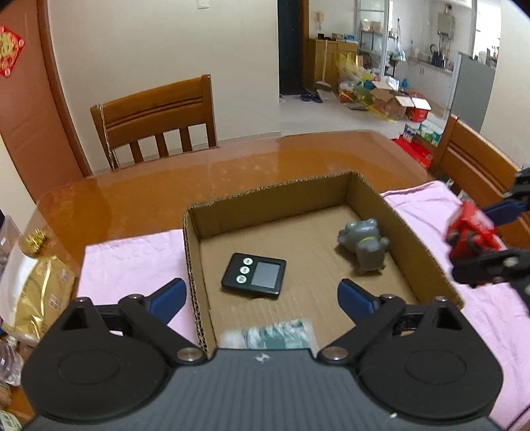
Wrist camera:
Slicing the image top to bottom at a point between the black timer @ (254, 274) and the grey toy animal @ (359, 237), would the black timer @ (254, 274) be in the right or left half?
Left.
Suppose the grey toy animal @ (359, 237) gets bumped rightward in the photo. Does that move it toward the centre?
No.
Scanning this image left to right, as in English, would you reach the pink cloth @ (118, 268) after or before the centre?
Before.
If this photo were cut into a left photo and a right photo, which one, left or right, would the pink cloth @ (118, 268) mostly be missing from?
Right.
